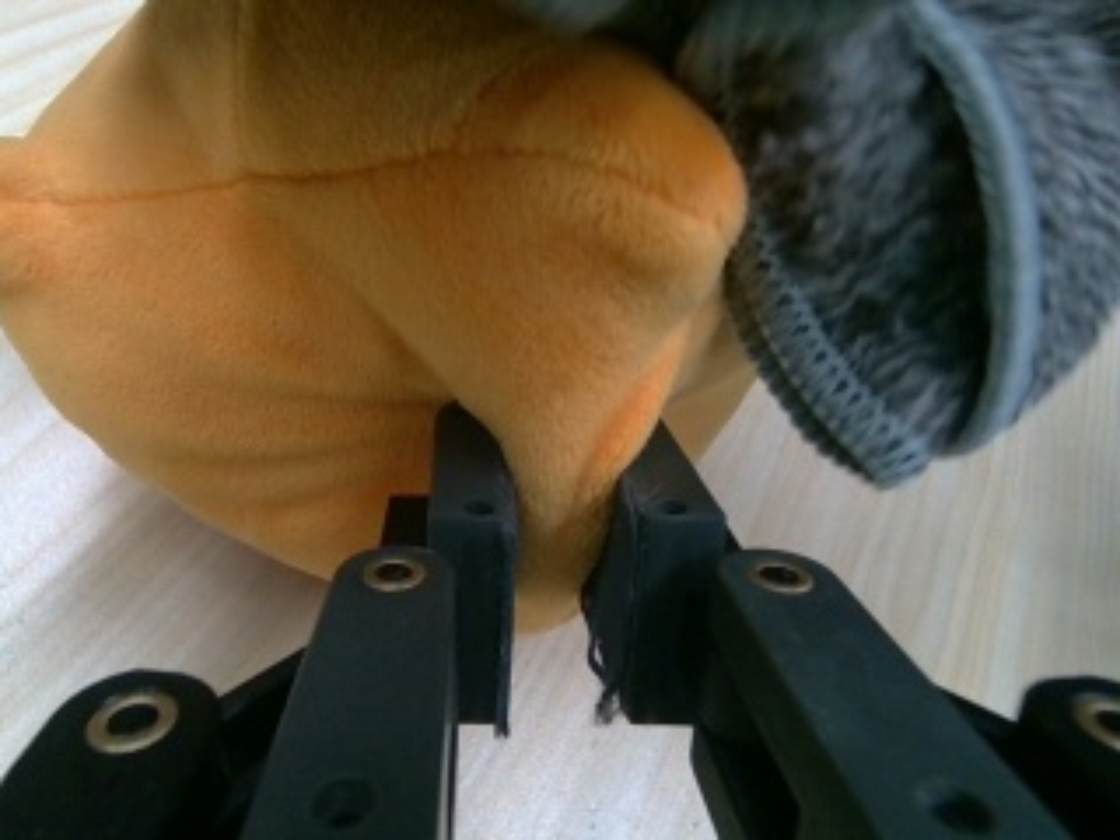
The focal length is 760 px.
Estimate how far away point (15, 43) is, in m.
0.228
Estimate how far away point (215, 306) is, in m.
0.088
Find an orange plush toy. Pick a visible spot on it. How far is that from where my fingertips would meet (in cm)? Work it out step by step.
Where the fingertips would meet: at (540, 470), depth ~ 11.4 cm
Orange plush toy: at (348, 215), depth ~ 9.6 cm
Ahead = object depth - fingertip depth = 9.6 - 11.4 = -1.8 cm
Right of the fingertips ~ -2.6 cm
Down from the fingertips ~ -3.3 cm
Total distance = sqrt(ahead**2 + right**2 + down**2) = sqrt((-1.8)**2 + (-2.6)**2 + (-3.3)**2) = 4.6 cm
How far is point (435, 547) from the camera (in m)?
0.077
